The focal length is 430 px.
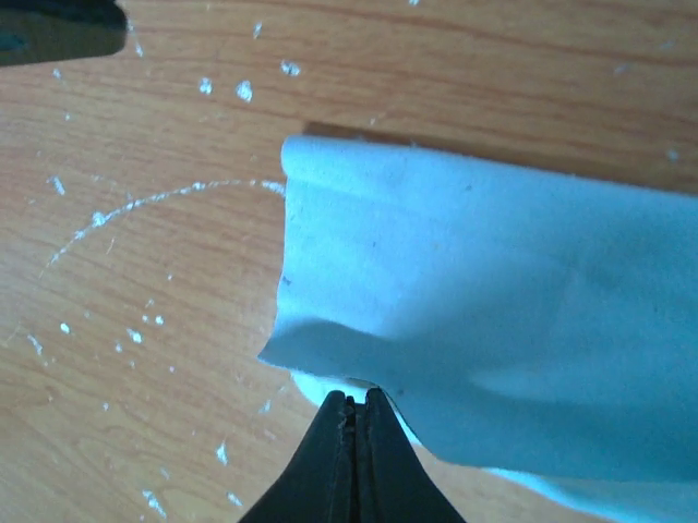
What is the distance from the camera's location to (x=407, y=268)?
0.091 meters

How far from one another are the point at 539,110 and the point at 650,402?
0.185ft

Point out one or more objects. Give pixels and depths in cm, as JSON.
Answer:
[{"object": "cloth", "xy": [480, 294], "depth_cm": 8.5}]

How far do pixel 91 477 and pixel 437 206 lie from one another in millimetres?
192

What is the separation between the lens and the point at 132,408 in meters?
0.154

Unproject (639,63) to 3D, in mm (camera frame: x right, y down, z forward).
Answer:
(46, -31, 67)

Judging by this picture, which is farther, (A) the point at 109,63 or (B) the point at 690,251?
(A) the point at 109,63

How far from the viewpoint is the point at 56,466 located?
193mm

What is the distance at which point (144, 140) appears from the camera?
119 millimetres

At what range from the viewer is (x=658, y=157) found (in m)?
0.069

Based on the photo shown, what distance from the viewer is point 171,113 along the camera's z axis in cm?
11.2

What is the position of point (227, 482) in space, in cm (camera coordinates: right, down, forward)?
(-4.0, 7.4, 14.0)

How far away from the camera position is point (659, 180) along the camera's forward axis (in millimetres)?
69

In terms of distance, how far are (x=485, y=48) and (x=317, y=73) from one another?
0.035 metres

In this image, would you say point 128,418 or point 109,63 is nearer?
point 109,63

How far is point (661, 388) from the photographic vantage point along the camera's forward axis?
0.246ft

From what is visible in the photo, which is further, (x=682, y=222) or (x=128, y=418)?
(x=128, y=418)

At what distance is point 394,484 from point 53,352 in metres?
0.168
